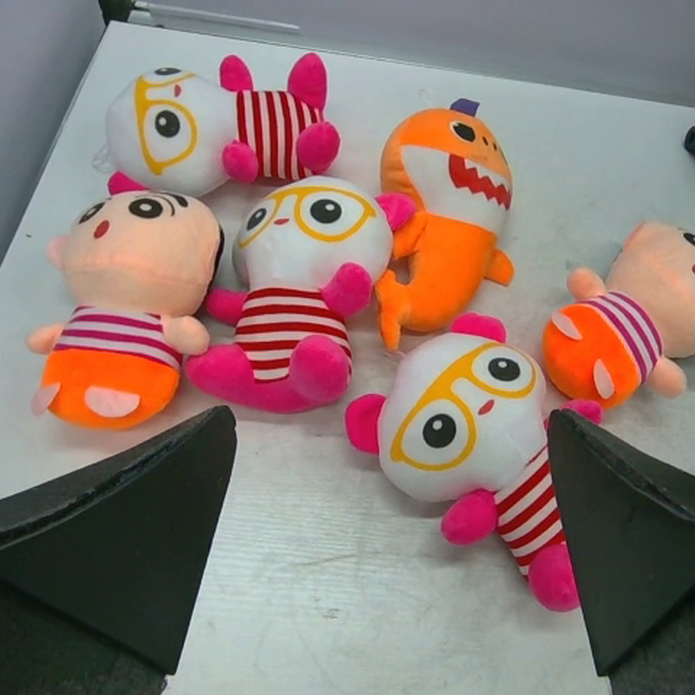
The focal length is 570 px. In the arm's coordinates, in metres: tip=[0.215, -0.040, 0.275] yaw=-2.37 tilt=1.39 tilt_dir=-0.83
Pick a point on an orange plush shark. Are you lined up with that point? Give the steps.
Orange plush shark: at (442, 159)
Spot straight below the gripper: (350, 569)
Offset right in the image: about 0.048 m
Offset up in the image: about 0.288 m
Image right, in the arm's axes = (cos(yaw), sin(yaw)) = (cos(-2.37), sin(-2.37)) = (-0.717, -0.697)
Image up, in the arm's axes = (-sin(yaw), cos(yaw)) = (0.697, -0.717)
Move = offset right * image right + offset up * image up = 0.048 * (-0.717, -0.697) + 0.288 * (0.697, -0.717) = (0.166, -0.240) m
Target = tip + move = (0.215, -0.040) + (0.166, -0.240) = (0.381, -0.280) m
Length of the move = sqrt(0.166^2 + (-0.240)^2) = 0.292 m
Lined up (within 0.02 m)? 0.292 >= 0.02, so no
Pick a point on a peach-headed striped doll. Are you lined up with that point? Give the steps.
Peach-headed striped doll: at (136, 259)
Spot straight below the gripper: (350, 569)
Offset right in the image: about -0.152 m
Offset up in the image: about 0.168 m
Image right, in the arm's axes = (cos(yaw), sin(yaw)) = (cos(-2.37), sin(-2.37)) = (-0.717, -0.697)
Image up, in the arm's axes = (-sin(yaw), cos(yaw)) = (0.697, -0.717)
Move = offset right * image right + offset up * image up = -0.152 * (-0.717, -0.697) + 0.168 * (0.697, -0.717) = (0.226, -0.015) m
Target = tip + move = (0.215, -0.040) + (0.226, -0.015) = (0.441, -0.055) m
Length of the move = sqrt(0.226^2 + (-0.015)^2) = 0.226 m
Lined up (within 0.02 m)? 0.226 >= 0.02, so no
